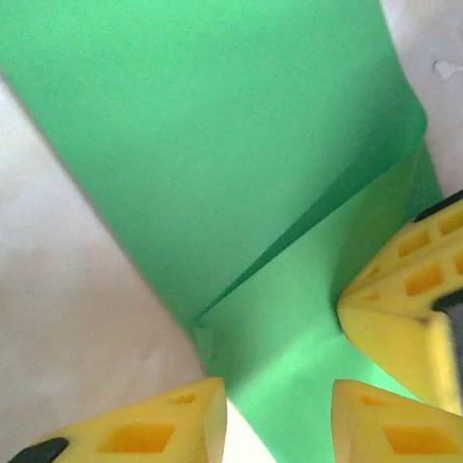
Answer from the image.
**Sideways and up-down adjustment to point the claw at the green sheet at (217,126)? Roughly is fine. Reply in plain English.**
Shift 0.02 metres to the left and 0.06 metres up.

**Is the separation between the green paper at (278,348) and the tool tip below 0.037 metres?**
yes

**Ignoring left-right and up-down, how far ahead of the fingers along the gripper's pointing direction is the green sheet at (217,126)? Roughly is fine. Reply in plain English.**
Close to 0.03 metres.

